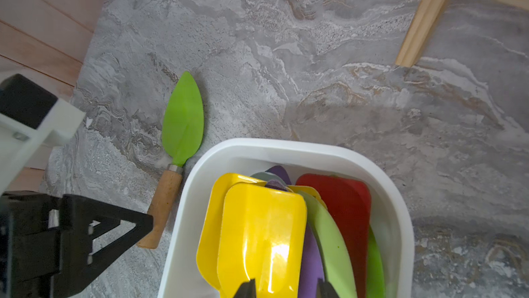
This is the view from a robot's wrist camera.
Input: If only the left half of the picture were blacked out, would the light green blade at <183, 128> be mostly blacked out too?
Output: yes
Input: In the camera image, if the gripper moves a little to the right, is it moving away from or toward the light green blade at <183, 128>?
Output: away from
